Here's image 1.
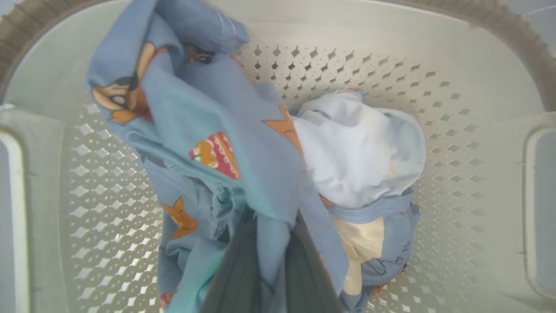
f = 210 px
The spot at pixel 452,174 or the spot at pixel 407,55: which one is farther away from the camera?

the spot at pixel 452,174

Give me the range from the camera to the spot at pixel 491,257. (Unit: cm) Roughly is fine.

14 cm

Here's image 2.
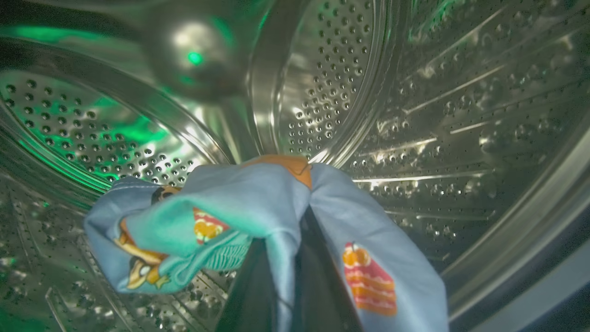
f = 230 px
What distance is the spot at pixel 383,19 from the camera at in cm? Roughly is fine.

28 cm

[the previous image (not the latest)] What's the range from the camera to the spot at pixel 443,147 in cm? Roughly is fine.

16 cm

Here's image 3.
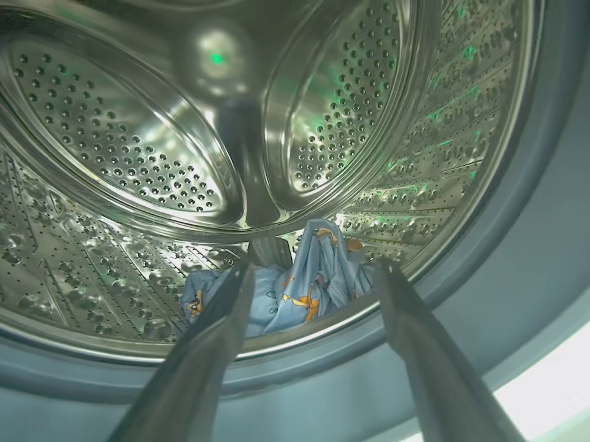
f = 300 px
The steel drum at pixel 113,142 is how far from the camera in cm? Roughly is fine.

40 cm

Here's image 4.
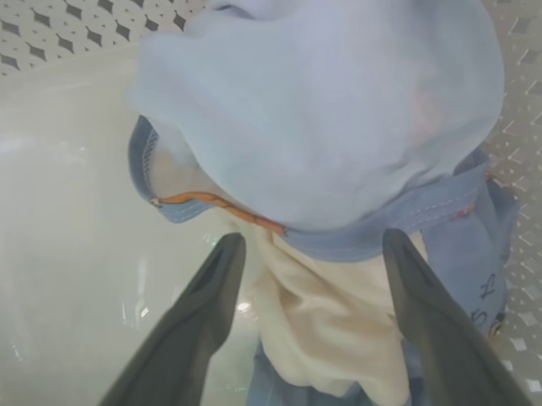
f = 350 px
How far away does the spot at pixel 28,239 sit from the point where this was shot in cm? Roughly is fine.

19 cm

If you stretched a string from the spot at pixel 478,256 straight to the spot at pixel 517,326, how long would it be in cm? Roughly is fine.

15 cm

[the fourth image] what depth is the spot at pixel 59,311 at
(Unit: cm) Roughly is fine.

19 cm

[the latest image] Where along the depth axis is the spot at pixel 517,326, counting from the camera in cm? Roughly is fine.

20 cm

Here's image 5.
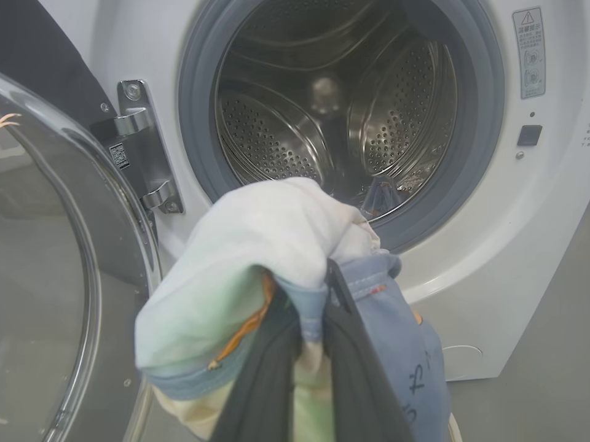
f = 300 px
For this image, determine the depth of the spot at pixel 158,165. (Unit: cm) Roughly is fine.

33 cm

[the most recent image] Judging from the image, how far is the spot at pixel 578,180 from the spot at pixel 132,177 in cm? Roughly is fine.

47 cm

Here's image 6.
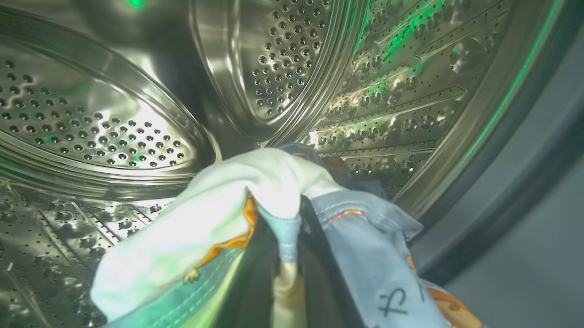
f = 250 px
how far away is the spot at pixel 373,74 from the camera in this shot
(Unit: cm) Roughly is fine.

29 cm

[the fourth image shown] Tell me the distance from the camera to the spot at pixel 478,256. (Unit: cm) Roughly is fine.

10 cm

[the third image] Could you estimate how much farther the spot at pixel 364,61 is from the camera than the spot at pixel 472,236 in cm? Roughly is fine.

19 cm

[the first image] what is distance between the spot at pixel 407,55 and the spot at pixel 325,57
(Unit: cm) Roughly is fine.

5 cm

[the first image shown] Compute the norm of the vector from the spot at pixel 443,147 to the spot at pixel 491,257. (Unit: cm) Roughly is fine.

8 cm

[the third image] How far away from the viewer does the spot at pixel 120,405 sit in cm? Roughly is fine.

18 cm

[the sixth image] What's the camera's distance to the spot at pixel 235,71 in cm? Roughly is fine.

32 cm

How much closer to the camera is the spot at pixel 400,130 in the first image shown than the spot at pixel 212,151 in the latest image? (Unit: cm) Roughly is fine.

22 cm

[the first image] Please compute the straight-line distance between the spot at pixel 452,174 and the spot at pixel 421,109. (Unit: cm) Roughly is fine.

6 cm

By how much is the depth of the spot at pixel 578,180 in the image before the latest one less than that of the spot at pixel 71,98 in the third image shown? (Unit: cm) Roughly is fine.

6 cm

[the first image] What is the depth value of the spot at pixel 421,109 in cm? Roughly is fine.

17 cm

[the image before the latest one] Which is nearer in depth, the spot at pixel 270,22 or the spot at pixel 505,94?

the spot at pixel 505,94

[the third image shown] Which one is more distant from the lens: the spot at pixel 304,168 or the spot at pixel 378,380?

the spot at pixel 304,168

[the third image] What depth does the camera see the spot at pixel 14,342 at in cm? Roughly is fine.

17 cm

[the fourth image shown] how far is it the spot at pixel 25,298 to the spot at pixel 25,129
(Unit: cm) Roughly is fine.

8 cm

